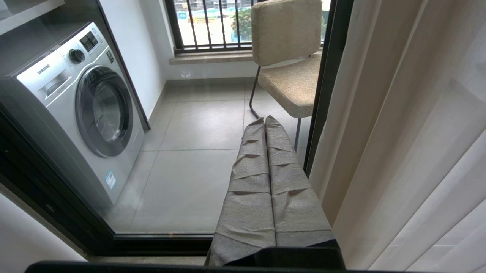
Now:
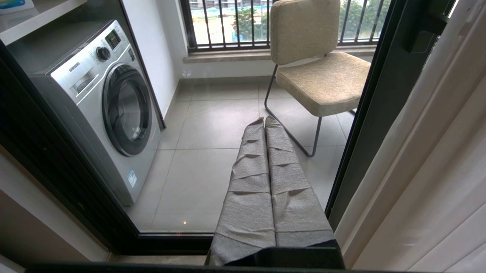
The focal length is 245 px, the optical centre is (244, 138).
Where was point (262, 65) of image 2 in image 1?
[248, 66]
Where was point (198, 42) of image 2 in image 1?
[185, 43]
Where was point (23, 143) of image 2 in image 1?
out of view
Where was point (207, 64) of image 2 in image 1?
[193, 65]
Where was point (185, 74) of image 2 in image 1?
[171, 75]
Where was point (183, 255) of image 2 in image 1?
[160, 257]
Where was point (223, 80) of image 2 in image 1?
[209, 81]
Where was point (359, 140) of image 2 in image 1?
[317, 142]
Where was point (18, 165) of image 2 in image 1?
out of view
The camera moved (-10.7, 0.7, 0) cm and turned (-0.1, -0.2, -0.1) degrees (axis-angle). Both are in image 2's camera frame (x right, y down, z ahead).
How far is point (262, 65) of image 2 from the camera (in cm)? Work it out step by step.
Same point in image 1: (248, 66)
Lens distortion: small
Without the rotation = (248, 66) rotated by (0.1, 0.2, 0.1) degrees = (249, 66)
Parallax in x = 249 - 262 = -13 px
Pixels from centre = 249 - 244 = 5 px
Depth = (focal length * move right - pixels from centre * move ahead) / parallax = (245 * (-10.7) - 5 * 0) / (-13) = (-2621.5 - 0) / (-13) = -2621.5 / (-13) = 201.7 cm
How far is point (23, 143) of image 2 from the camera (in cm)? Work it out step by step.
Same point in image 1: out of view, so can't triangulate
Estimated depth: about 69.1 cm
